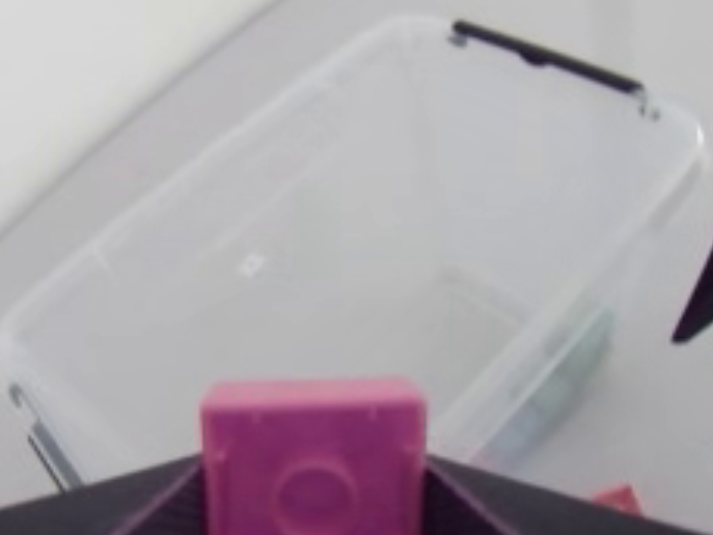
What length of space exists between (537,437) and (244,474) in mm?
320

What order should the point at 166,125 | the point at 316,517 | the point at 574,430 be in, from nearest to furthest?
1. the point at 316,517
2. the point at 574,430
3. the point at 166,125

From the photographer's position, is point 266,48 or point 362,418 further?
point 266,48

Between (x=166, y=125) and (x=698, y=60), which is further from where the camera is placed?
(x=166, y=125)

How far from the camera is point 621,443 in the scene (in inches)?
14.58

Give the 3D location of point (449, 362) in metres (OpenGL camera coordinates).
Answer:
(0.057, -0.058, -0.425)

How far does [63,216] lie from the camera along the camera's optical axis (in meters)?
0.618

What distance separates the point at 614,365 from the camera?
40.2 cm

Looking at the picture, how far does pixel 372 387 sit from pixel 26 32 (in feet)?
2.017

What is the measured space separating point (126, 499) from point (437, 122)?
1.057 feet

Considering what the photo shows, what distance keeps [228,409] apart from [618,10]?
2.198 ft

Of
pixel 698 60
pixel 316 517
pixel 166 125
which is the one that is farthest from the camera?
pixel 166 125

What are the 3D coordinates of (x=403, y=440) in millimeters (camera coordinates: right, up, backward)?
(7, -24, -95)

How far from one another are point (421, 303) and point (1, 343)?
261 millimetres

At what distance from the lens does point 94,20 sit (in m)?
0.629

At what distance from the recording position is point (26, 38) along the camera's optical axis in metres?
0.582

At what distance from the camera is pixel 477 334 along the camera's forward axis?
0.433m

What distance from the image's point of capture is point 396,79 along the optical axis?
367mm

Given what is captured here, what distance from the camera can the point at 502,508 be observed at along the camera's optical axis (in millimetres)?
73

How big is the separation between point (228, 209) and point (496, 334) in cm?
18.2

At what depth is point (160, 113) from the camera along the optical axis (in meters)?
0.689

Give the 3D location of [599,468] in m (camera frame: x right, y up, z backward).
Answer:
(0.136, -0.110, -0.365)

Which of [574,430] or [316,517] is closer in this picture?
[316,517]
